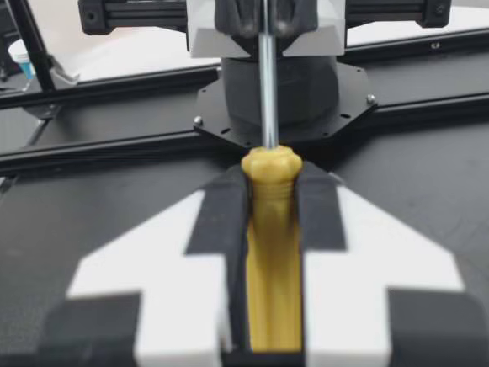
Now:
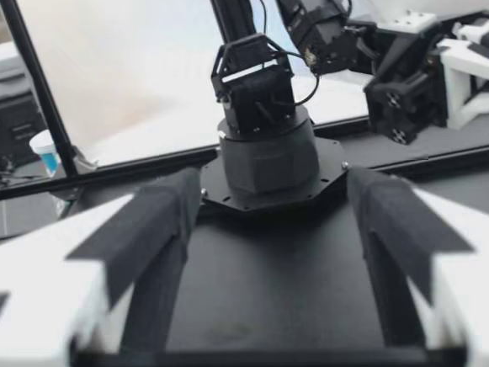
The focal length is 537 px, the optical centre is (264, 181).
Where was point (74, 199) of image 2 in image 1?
[50, 118]
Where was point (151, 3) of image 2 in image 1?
out of view
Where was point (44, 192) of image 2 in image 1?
[16, 107]
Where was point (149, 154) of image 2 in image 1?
[139, 71]
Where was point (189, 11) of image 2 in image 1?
out of view
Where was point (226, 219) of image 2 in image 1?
[224, 155]
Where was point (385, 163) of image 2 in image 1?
[418, 99]
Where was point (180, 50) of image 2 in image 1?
out of view
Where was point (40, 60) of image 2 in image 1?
out of view
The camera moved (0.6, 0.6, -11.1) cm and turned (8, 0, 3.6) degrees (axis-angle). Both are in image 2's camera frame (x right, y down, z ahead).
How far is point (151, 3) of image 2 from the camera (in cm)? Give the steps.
Same point in image 1: out of view, so can't triangulate
Depth by eye: about 81.8 cm
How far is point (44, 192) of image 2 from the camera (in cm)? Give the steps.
Same point in image 1: (16, 107)
Lens distortion: small
Corrected for the turn = (16, 107) rotated by (-8, 0, -3.6) degrees = (16, 198)
Disparity in x = 16 - 44 = -28 px
Pixels from centre = 16 - 264 = -248 px
Depth = (focal length * move right - pixels from centre * move ahead) / disparity = (537 * 0.6 - (-248) * (-11.1)) / (-28) = (322.2 - 2752.8) / (-28) = -2430.6 / (-28) = 86.8 cm
